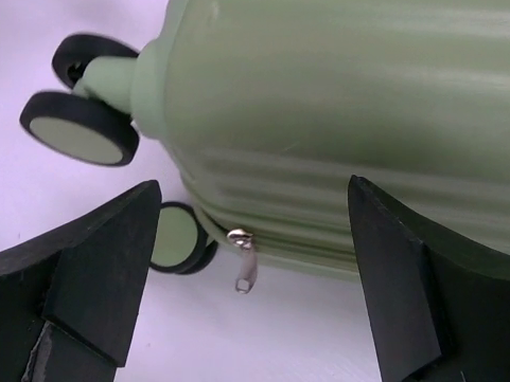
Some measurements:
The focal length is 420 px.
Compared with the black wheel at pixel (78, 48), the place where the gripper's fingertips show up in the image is lower.
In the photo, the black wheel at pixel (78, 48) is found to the left of the gripper.
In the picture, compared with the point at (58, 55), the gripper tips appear lower.
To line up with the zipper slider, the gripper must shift left.
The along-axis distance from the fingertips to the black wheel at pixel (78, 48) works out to 81 millimetres.
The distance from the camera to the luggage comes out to 142 millimetres.
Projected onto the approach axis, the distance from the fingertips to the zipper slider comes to 23 millimetres.
